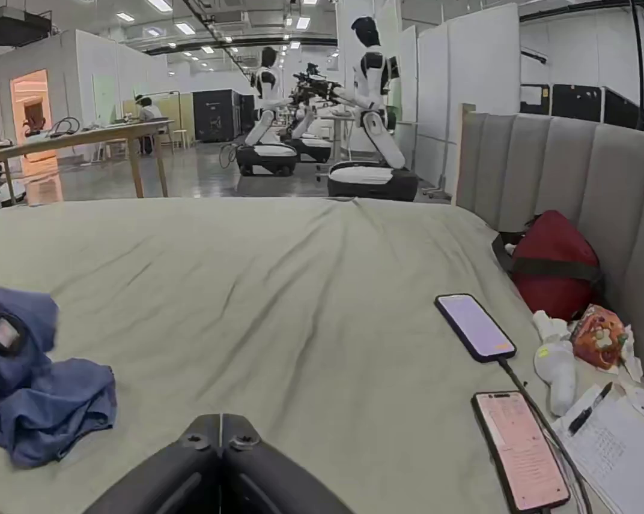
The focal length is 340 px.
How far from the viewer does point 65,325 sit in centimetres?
40.3

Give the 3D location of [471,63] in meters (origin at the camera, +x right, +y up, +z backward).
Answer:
(1.428, 1.667, -2.599)

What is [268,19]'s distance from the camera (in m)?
7.34

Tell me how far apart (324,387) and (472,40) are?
3.25m

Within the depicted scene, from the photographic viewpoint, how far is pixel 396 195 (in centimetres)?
258.6

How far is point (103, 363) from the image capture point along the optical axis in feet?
1.15

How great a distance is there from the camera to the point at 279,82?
3587 mm

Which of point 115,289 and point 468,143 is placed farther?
point 468,143

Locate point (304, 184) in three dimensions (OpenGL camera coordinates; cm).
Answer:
(-17.2, 77.7, -362.6)

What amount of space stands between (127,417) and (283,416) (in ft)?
0.55

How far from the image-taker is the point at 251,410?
331 mm

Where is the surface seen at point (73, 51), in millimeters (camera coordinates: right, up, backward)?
(-4652, 4399, -4786)

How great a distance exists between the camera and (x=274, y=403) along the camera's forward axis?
0.34m

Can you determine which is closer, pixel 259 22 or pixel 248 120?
pixel 259 22

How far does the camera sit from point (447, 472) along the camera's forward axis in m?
0.28

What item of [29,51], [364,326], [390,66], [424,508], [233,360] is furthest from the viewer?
[29,51]

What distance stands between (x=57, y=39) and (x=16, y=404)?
8097mm

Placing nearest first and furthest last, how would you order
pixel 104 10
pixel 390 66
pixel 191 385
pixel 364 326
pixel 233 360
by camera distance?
pixel 191 385, pixel 233 360, pixel 364 326, pixel 390 66, pixel 104 10

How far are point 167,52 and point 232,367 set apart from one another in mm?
8932

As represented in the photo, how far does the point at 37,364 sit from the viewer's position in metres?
0.24

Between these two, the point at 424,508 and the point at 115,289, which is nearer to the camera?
the point at 424,508

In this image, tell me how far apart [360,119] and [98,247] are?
2.32 metres

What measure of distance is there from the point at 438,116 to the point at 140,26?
755.1 cm
